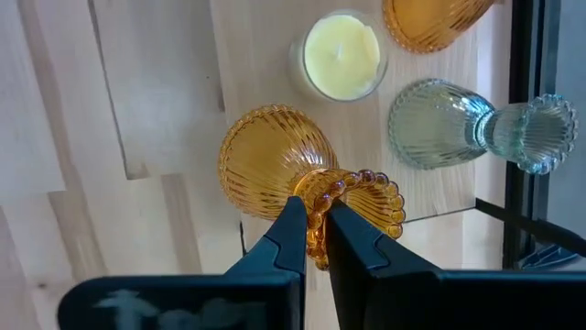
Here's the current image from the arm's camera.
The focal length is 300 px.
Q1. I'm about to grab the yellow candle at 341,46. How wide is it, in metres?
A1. Close to 0.052 metres.

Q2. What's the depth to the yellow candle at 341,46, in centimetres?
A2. 17.9 centimetres.

